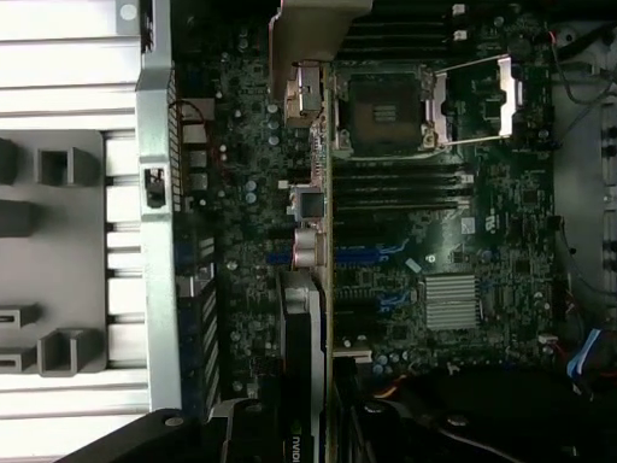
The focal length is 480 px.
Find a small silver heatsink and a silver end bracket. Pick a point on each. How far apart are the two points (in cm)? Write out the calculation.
Small silver heatsink: pixel (450, 300), depth: about 39.5 cm
Silver end bracket: pixel (319, 1), depth: about 12.0 cm
Difference across the image: about 17.6 cm
Depth difference = 39.5 - 12.0 = 27.5 cm
Straight-line distance = sqrt(difference across the image^2 + depth difference^2) = sqrt(17.6^2 + 27.5^2) = 32.6 cm
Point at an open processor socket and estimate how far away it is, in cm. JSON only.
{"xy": [383, 116], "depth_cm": 39.2}
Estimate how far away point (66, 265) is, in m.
0.407
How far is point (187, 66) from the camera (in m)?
0.380
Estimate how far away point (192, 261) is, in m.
0.283
